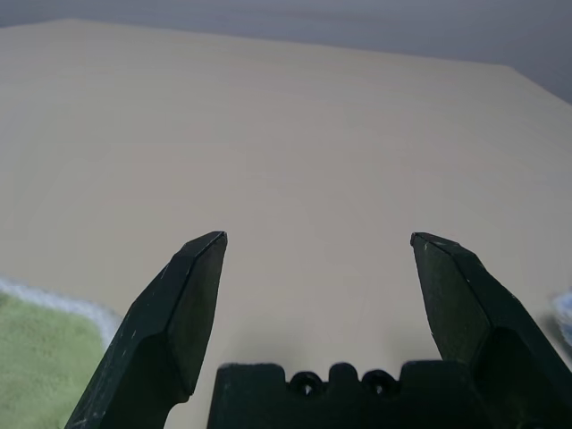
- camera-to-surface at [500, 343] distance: 79 mm
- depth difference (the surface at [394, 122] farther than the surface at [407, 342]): 264 mm
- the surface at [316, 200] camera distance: 292 mm
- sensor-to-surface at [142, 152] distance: 336 mm
